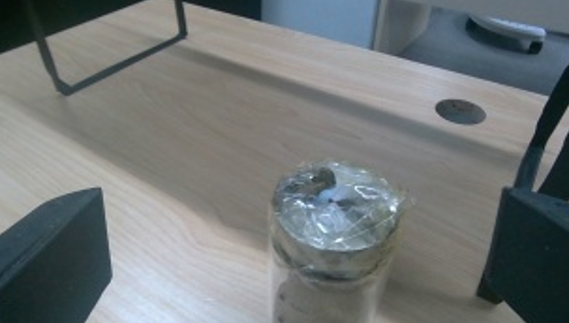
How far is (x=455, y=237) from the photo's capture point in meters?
0.386

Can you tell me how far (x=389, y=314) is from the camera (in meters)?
0.322

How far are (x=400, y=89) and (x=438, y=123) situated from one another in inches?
3.75

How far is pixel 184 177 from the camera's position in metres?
0.449

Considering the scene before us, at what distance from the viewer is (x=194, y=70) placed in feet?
2.158

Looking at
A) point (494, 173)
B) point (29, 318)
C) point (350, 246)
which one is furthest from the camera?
point (494, 173)

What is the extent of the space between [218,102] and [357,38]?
1.414 m

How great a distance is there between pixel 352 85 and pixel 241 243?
0.336 metres

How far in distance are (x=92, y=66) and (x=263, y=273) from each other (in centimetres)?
50.8

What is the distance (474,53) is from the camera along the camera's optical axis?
6.913ft

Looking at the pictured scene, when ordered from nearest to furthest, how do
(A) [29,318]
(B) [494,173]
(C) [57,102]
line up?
1. (A) [29,318]
2. (B) [494,173]
3. (C) [57,102]

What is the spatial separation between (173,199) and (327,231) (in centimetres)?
24.4

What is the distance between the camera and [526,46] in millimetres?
2120

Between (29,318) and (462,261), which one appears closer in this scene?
(29,318)

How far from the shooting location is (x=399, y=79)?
630 millimetres

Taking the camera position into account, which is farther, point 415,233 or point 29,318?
point 415,233

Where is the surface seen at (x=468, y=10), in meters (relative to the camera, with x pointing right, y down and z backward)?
(0.680, -0.560, -1.566)

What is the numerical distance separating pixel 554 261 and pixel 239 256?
307 mm

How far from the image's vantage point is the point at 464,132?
52.0 centimetres

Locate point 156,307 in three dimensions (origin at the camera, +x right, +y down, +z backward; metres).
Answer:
(-0.103, 0.118, -0.322)

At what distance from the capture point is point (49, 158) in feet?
1.552

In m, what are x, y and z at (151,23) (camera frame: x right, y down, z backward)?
(-0.270, -0.280, -0.823)

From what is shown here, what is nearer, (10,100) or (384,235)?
(384,235)
